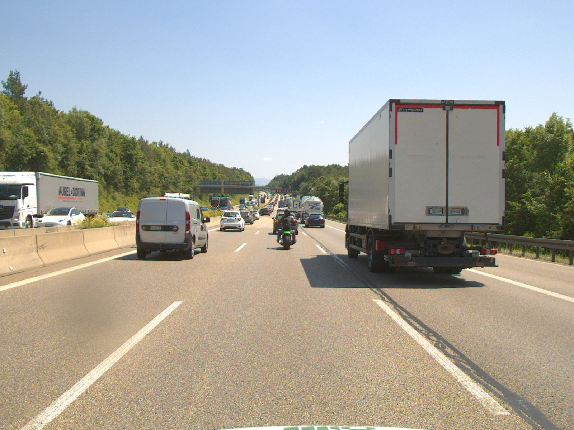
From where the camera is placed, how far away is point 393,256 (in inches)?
517

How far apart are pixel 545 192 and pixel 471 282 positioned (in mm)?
24547

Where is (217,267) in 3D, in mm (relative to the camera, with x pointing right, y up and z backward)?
(-1883, -1366, -15842)

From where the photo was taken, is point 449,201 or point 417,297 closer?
point 417,297

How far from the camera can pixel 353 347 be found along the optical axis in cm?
681

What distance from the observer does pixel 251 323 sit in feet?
26.4

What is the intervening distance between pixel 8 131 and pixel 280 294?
3048 inches

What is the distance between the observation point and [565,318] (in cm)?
861

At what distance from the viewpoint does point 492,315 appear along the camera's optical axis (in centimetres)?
877

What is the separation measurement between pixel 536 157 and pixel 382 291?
29002 mm

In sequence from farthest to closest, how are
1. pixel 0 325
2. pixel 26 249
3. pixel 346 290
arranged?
pixel 26 249, pixel 346 290, pixel 0 325

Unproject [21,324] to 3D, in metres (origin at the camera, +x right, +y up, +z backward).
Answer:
(-3.57, -1.40, -7.88)

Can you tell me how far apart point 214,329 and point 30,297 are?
14.3 ft

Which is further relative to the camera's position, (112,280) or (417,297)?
(112,280)

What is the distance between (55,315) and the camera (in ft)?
27.6

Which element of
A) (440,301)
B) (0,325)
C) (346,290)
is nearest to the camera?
(0,325)

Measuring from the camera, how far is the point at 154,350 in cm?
637

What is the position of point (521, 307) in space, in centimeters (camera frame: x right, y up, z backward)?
(391, -148, -958)

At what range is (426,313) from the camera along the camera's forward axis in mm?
8937

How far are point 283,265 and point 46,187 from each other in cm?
3144

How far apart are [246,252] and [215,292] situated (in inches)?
423

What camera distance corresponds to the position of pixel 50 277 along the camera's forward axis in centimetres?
1323

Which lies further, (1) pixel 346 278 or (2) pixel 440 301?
(1) pixel 346 278
